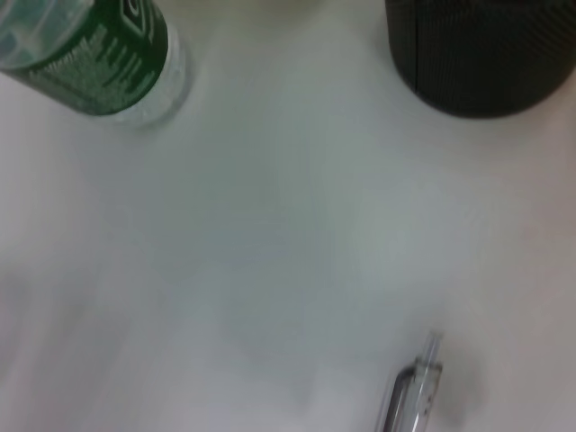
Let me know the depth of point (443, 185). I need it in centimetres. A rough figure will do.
Looks like 23 centimetres.
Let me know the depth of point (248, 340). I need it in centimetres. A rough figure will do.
24 centimetres.
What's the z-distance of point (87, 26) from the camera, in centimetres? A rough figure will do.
19 centimetres or so.
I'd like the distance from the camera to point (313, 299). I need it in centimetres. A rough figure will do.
Roughly 24 centimetres from the viewpoint.
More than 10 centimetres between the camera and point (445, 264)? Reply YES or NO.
YES
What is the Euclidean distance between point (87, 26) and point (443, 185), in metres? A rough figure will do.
Roughly 0.15 metres in a straight line.
